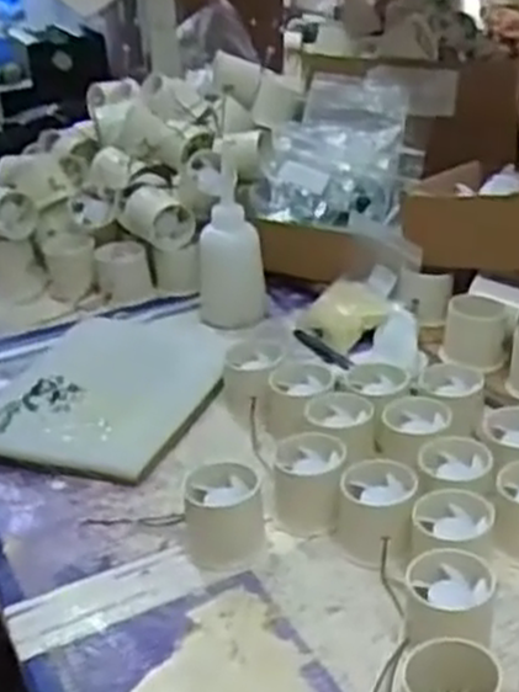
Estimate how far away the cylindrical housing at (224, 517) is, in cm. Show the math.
Opposite edges: (224, 461), (224, 572)
True size ≈ 7.4 cm
Size in the image = 572 - 461 = 111 px
Focal length ≈ 950 px
Depth = focal length * true size / size in the image = 950 * 7.4 / 111 = 63.3 cm
